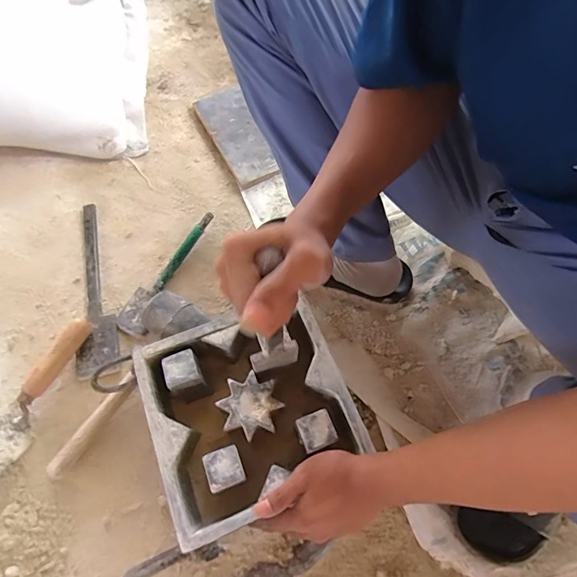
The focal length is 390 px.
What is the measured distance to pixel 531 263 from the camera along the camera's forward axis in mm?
413

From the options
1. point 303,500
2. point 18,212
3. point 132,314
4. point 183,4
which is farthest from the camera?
point 183,4

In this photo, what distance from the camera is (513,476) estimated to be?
27.4cm

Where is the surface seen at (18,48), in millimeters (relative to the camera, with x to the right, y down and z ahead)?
(-539, -479, 781)

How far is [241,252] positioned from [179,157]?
0.598m

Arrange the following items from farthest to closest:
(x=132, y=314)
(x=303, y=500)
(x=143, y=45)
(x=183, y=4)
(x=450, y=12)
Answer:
(x=183, y=4) > (x=143, y=45) > (x=132, y=314) > (x=303, y=500) > (x=450, y=12)

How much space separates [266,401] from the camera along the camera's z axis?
1.505 ft

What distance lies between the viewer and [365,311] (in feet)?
2.129

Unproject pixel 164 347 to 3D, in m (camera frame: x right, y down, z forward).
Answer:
(-0.153, 0.073, 0.483)

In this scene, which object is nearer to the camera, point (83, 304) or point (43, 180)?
point (83, 304)

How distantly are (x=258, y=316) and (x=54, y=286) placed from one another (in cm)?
54.5

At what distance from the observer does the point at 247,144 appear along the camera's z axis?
77.8cm

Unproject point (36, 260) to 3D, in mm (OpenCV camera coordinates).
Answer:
(-438, -49, 681)

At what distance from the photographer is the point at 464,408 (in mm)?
588

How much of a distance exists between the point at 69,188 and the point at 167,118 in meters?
0.250

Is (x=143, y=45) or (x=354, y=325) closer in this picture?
(x=354, y=325)

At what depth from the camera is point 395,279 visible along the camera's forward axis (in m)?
0.626

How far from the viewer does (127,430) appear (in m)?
0.569

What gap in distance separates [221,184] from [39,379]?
44.8 centimetres

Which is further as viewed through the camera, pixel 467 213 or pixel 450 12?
pixel 467 213

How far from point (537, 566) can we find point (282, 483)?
0.362 meters

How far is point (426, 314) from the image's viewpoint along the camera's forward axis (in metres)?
0.643

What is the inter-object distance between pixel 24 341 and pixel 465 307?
719 mm
